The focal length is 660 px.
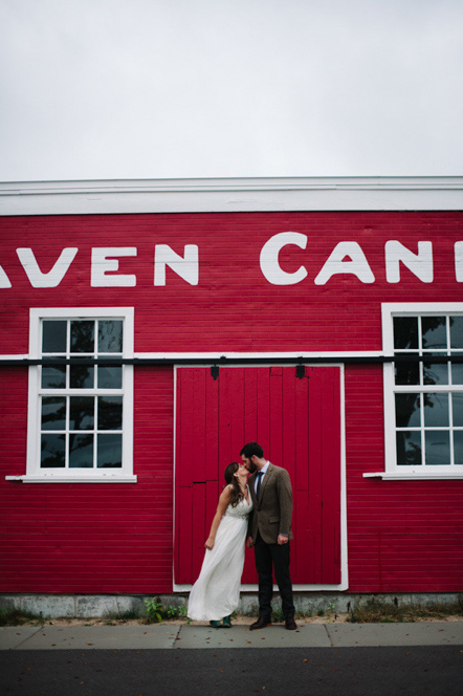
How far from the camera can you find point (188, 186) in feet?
27.2

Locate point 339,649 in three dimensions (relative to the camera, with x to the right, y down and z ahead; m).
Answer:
(1.04, 2.89, 6.34)

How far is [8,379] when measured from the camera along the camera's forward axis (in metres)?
8.20

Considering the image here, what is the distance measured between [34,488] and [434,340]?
5.24m

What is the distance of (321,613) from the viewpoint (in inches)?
302

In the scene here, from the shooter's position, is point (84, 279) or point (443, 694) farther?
point (84, 279)

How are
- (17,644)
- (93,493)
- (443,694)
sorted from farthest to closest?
1. (93,493)
2. (17,644)
3. (443,694)

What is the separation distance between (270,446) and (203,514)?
113 centimetres

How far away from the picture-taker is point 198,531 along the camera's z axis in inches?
306

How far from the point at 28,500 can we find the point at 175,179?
4.33 meters

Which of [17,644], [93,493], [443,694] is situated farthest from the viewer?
[93,493]

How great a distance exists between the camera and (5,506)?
8036 mm

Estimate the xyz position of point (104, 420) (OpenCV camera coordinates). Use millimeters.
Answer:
(-1572, 899, 8175)

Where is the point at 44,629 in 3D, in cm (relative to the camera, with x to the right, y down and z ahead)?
(-206, 310, 728)

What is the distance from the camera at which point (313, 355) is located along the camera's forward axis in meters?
8.08

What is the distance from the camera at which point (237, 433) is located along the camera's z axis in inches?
311

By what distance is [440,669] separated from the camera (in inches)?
224

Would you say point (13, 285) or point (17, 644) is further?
point (13, 285)

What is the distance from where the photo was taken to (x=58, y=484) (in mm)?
8006

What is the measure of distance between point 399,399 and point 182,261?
3.18 m

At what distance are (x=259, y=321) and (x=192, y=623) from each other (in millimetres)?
3588

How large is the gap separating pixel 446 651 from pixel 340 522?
1.97 m
